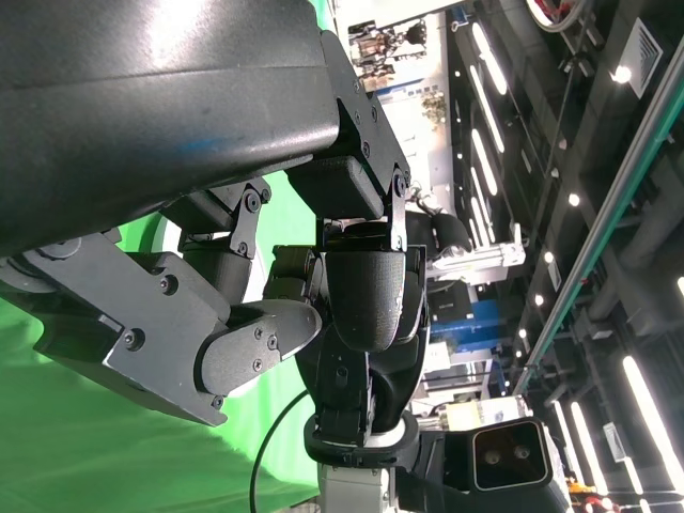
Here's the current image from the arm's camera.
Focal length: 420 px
### Distance of point (478, 136) from the lens?
5.70 m

### What is the distance between the camera and point (573, 33)?
4.27 m

### Of the two, point (543, 96) and point (556, 321), which one is farther back?
Point (556, 321)

### Taking 2 m as the threshold, is point (620, 143) beyond it from the camera?
Yes

### How far are point (543, 96) and point (556, 321) from each other?
2.82 m

### Looking at this photo, what's the depth of point (613, 291)?
4.54 m

